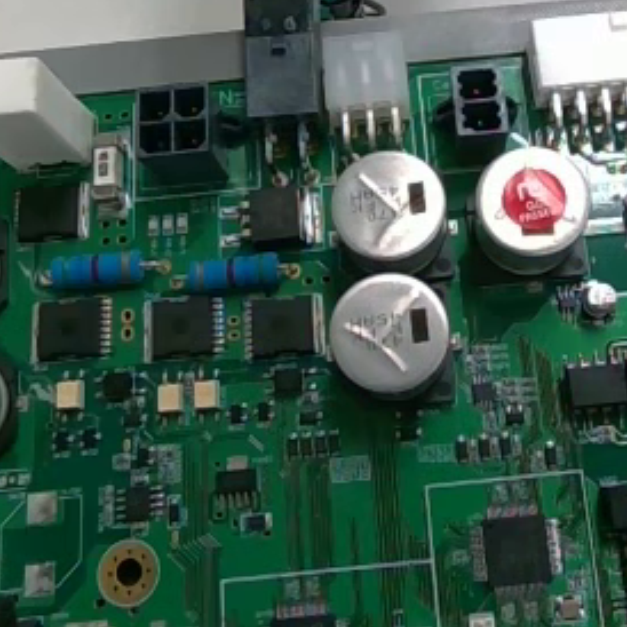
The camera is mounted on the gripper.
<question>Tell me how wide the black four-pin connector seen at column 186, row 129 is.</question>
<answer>That'd be about 13 mm.</answer>
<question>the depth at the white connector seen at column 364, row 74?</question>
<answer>Roughly 153 mm from the viewpoint.</answer>
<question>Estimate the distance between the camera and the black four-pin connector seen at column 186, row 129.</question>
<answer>Roughly 146 mm.</answer>
